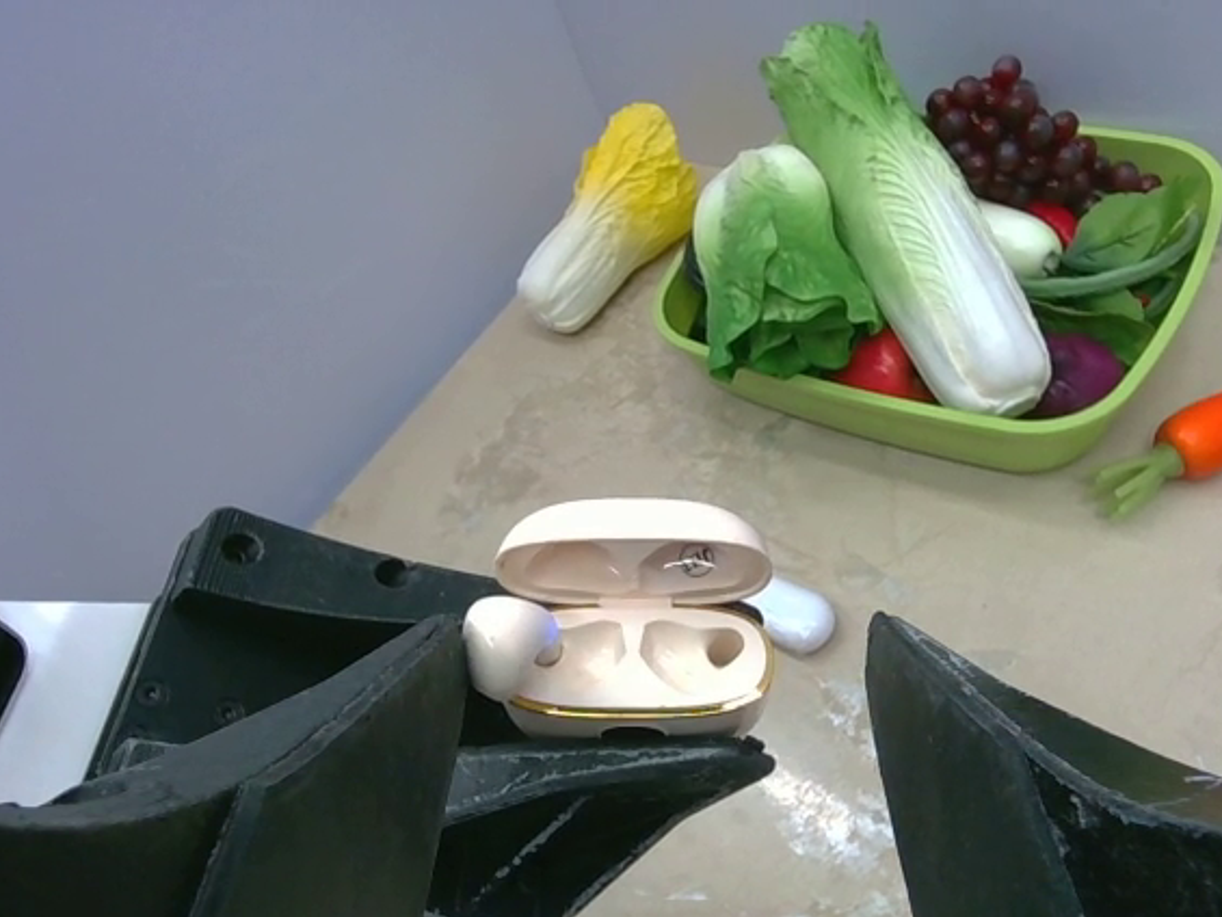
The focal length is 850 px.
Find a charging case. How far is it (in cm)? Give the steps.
Position in the image: (636, 574)
Edges: (633, 499), (636, 731)
Size in the image = sqrt((636 - 633)^2 + (731 - 499)^2) = 232 px
Actual size: about 4.4 cm
Depth = focal length * actual size / size in the image = 850 * 4.4 / 232 = 16.1 cm
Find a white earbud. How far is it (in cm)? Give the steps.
Position in the image: (511, 632)
Edges: (506, 597), (519, 687)
Size in the image = sqrt((519 - 506)^2 + (687 - 597)^2) = 91 px
Actual size: about 1.7 cm
Depth = focal length * actual size / size in the image = 850 * 1.7 / 91 = 15.9 cm
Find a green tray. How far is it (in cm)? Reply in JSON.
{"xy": [1011, 444], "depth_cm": 51.5}
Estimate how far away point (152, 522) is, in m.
0.689
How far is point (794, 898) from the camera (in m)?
0.470
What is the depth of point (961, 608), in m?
0.530
